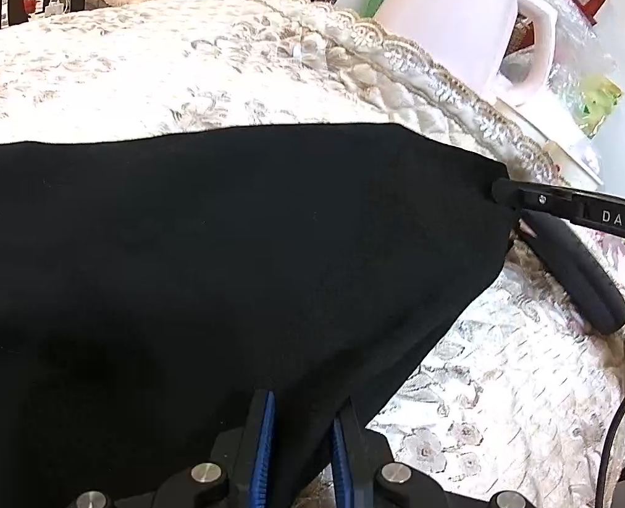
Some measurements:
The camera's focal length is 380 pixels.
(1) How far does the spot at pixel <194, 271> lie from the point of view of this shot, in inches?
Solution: about 5.9 inches
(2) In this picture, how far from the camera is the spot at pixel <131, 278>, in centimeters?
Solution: about 13.6 centimeters
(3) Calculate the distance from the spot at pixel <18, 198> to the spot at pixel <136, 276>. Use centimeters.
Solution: about 8.0 centimeters
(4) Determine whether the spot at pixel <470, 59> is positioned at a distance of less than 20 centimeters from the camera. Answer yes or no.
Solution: no
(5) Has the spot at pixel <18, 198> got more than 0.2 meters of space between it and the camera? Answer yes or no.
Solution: no
